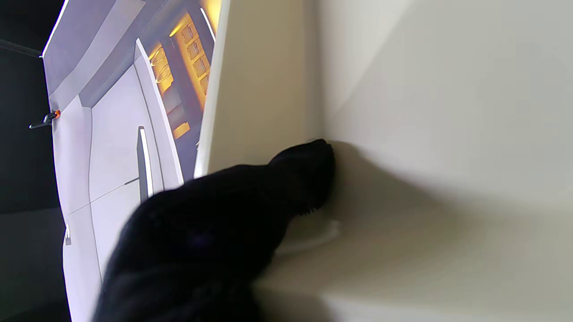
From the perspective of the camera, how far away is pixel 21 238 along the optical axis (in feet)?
4.962

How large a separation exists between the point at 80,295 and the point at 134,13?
0.744 m

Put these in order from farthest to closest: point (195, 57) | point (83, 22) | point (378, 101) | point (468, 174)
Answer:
point (83, 22) → point (195, 57) → point (378, 101) → point (468, 174)

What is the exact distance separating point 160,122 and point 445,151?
25.53 inches

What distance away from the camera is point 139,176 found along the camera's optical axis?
2.023 feet

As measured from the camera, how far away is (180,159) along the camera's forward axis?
1.891ft

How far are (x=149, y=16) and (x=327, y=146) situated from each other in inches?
28.64

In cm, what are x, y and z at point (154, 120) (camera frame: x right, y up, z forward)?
(-31.8, 11.7, 63.5)

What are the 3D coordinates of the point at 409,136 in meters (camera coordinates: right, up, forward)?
(0.059, 0.013, 0.109)

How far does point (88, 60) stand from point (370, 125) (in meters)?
0.977

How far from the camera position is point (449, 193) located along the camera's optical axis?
97mm

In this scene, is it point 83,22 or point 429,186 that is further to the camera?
point 83,22

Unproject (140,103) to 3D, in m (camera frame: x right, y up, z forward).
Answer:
(-0.372, 0.169, 0.666)

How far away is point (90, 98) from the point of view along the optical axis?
777 mm

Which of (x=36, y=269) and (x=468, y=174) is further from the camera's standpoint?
(x=36, y=269)

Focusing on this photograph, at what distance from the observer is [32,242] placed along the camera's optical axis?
5.106ft

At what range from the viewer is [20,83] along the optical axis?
1.703 metres

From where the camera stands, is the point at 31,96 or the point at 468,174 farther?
the point at 31,96

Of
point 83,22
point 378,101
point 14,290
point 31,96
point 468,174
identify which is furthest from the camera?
point 31,96

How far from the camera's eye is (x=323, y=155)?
12.0cm

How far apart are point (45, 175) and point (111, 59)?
5.050ft

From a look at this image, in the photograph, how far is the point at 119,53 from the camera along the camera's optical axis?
716 millimetres

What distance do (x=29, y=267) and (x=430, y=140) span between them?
223.2 centimetres
